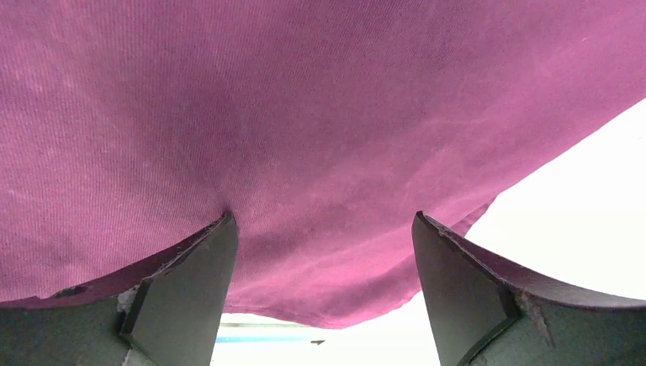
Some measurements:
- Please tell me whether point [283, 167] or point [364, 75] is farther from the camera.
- Point [283, 167]
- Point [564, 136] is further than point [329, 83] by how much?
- About 7.2 cm
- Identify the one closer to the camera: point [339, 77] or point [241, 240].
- Point [339, 77]
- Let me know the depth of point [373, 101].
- About 12.4 cm
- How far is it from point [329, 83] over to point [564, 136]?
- About 14.2 cm
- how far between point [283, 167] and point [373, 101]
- About 4.0 cm
